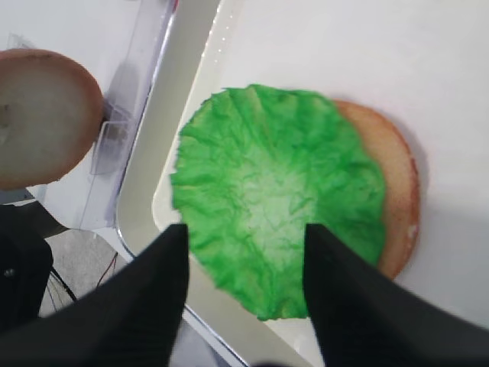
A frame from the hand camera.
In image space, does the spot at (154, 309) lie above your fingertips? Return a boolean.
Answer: False.
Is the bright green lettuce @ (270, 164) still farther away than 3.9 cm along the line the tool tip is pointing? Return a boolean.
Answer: true
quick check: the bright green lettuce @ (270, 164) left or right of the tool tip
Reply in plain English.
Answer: Pretty sure it's right.
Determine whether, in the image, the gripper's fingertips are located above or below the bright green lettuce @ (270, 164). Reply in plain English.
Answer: The gripper's fingertips appear below the bright green lettuce @ (270, 164) in the image.
